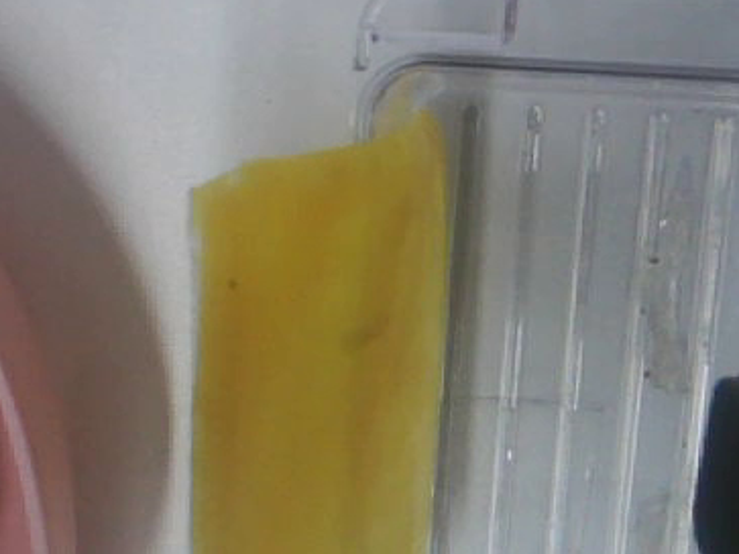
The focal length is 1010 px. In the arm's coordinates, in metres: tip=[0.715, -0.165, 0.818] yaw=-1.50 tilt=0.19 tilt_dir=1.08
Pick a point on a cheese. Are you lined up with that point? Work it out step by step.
Cheese: at (316, 422)
Spot straight below the gripper: (338, 416)
Gap right in the picture ≈ -0.003 m
Gap up in the picture ≈ -0.001 m
Picture right, in the arm's axes = (cos(yaw), sin(yaw)) = (cos(-1.50), sin(-1.50)) = (0.071, -0.997)
Picture up, in the arm's axes = (-sin(yaw), cos(yaw)) = (0.997, 0.071)
Move = gap right × picture right + gap up × picture up = -0.003 × (0.071, -0.997) + (-0.001) × (0.997, 0.071) = (-0.001, 0.003) m
New position = tip + move = (0.715, -0.165) + (-0.001, 0.003) = (0.714, -0.162) m
Length of the move = √((-0.001)² + 0.003²) = 0.003 m
Lined up (within 0.02 m)? 0.003 < 0.02, so yes
